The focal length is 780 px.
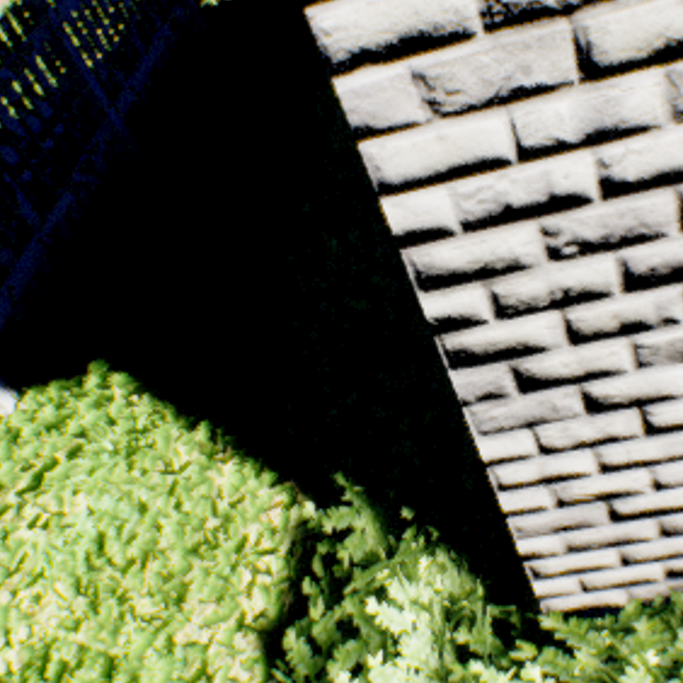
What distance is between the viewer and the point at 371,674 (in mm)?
2433

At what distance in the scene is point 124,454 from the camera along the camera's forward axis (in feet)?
14.0

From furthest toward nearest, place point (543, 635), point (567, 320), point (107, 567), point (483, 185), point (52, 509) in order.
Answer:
point (52, 509), point (107, 567), point (543, 635), point (567, 320), point (483, 185)

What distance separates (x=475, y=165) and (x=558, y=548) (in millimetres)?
1263

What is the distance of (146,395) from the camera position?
14.6 feet

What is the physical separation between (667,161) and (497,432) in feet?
2.53

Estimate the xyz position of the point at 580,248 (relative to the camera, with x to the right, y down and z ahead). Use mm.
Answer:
(456, -177, 1411)

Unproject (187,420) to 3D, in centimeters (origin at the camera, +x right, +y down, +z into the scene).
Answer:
(-76, 40, 416)

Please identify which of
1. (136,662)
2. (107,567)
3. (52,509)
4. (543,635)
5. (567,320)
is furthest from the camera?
(52,509)

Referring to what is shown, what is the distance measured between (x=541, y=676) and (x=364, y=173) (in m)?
2.34

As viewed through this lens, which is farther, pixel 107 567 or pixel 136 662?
pixel 107 567

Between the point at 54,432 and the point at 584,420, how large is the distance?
3.40m

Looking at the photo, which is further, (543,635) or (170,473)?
(170,473)

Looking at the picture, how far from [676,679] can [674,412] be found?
856mm

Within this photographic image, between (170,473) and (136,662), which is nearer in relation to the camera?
(136,662)

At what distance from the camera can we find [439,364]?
9.81ft

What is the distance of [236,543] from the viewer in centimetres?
353

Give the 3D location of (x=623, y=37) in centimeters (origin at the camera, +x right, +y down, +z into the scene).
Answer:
(44, -47, 113)

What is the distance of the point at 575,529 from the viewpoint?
2058mm

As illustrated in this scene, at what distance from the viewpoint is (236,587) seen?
11.1ft

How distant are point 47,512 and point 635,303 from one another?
11.5ft

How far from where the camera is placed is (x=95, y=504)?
4.12m

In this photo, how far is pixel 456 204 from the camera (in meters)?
1.37
